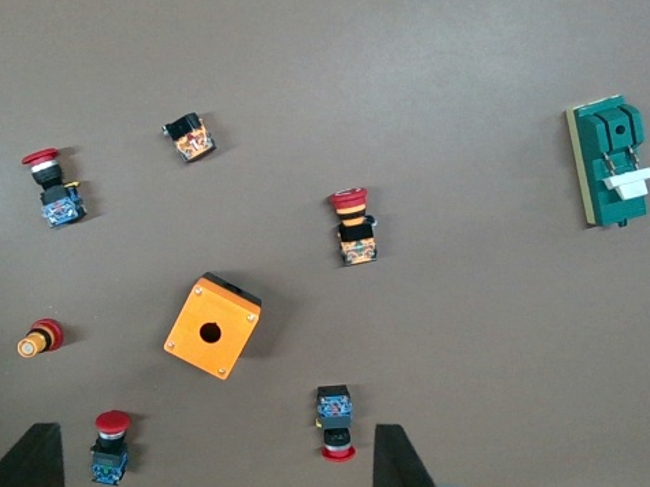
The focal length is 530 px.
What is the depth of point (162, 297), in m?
0.591
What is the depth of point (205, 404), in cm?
61.1
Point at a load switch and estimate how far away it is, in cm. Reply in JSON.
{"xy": [612, 162], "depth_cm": 49.9}
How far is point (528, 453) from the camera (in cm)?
59.7
